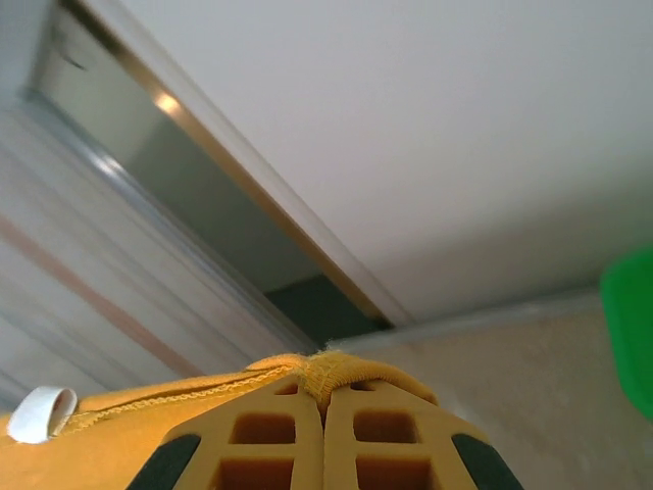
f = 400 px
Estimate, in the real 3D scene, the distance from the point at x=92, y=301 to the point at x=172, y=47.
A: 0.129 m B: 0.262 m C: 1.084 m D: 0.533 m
D
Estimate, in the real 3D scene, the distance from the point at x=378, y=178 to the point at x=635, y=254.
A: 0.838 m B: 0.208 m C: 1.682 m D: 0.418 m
D
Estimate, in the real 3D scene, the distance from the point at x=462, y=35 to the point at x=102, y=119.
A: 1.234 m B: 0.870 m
B
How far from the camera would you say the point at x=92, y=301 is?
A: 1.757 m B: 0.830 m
B
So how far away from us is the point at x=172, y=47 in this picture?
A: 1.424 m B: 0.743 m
B
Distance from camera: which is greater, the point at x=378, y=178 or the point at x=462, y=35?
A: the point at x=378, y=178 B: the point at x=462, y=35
A
